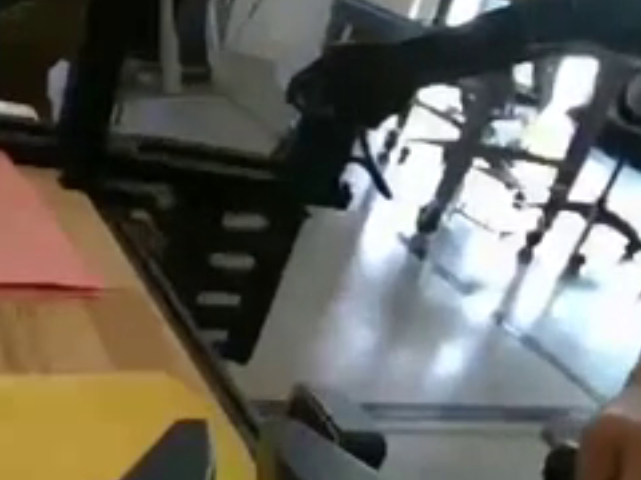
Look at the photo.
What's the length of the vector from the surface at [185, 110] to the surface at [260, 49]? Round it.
I'd say 1.2m.
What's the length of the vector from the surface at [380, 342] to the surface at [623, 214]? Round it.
I'd say 1.9m.
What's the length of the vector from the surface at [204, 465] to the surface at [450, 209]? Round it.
I'd say 3.8m.
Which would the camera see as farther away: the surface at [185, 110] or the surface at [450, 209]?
The surface at [450, 209] is the farther one.
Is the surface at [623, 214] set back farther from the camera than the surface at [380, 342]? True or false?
true
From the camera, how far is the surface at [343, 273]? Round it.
Depth: 3.0m.
